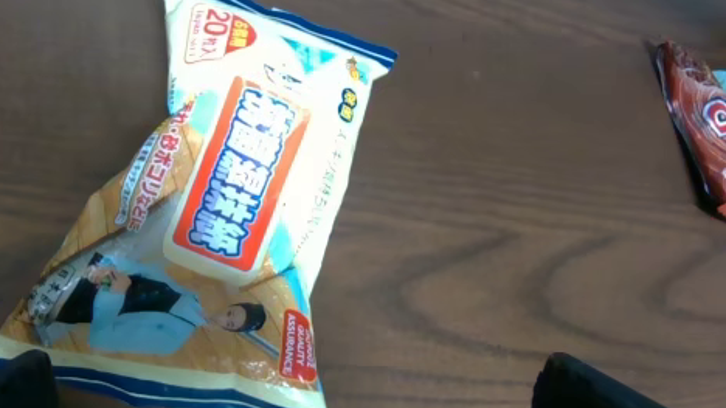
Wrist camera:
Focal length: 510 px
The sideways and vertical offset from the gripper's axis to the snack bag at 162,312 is 2 inches to the left and 2 inches down.
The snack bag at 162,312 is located 5 inches from the end effector's fingertips.
